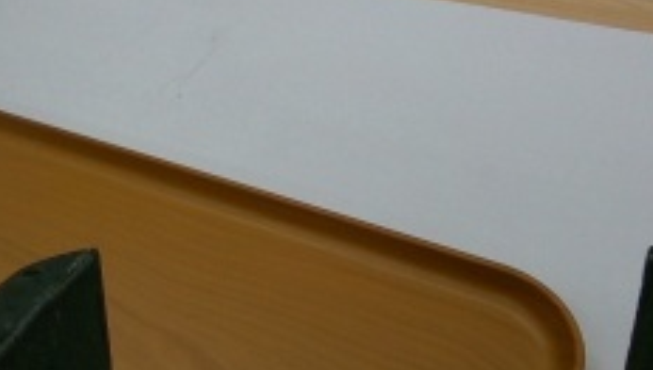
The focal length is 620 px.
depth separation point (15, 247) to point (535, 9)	164 mm
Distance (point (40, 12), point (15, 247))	240 mm
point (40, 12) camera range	436 mm
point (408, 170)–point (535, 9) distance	203 mm
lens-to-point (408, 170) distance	286 mm
